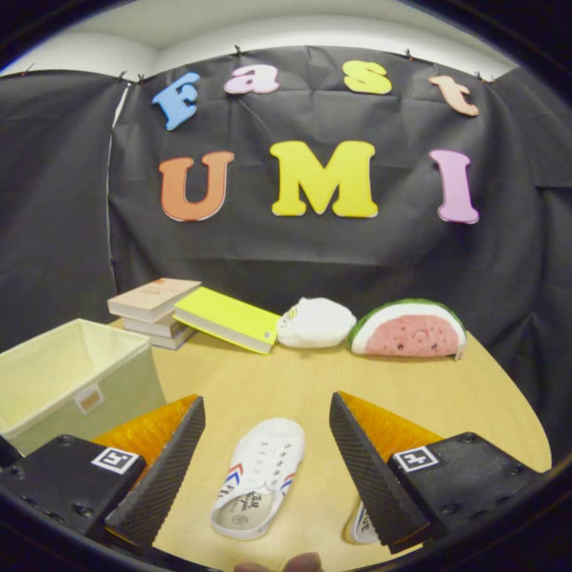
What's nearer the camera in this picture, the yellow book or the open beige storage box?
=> Going with the open beige storage box.
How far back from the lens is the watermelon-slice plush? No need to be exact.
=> Close to 52 cm.
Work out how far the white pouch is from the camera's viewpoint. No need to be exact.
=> 59 cm from the camera.
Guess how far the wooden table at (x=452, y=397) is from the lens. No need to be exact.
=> The wooden table sits about 35 cm away.
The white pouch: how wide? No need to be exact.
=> 19 cm, roughly.
